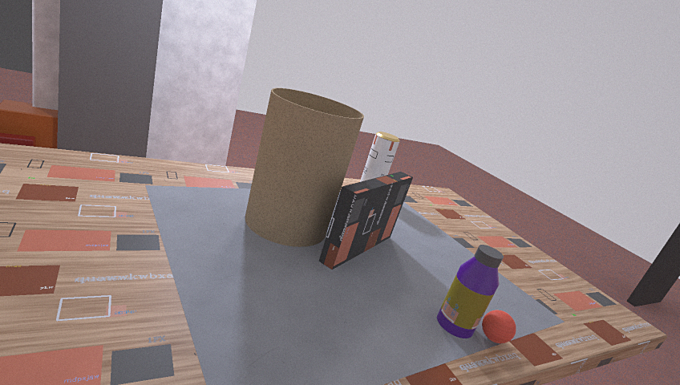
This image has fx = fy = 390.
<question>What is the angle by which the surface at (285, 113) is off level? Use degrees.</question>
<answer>Around 90°.</answer>
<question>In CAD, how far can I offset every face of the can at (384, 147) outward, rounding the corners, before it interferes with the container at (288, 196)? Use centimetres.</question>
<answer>Around 20.3 centimetres.</answer>
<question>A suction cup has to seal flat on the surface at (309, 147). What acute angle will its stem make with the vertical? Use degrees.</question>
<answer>Around 90°.</answer>
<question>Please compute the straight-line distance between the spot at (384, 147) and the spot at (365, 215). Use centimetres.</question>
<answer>Around 29.3 centimetres.</answer>
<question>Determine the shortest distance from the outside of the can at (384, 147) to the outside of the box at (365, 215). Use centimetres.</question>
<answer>Around 16.3 centimetres.</answer>
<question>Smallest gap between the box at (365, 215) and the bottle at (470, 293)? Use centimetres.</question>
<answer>Around 14.3 centimetres.</answer>
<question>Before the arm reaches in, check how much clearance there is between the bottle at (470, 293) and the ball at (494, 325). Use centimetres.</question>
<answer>Around 0.5 centimetres.</answer>
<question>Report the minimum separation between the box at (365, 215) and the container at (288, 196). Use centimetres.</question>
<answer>Around 3.0 centimetres.</answer>
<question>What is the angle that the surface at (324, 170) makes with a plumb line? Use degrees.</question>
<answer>Around 1°.</answer>
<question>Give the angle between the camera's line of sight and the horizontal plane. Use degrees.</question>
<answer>Around 21°.</answer>
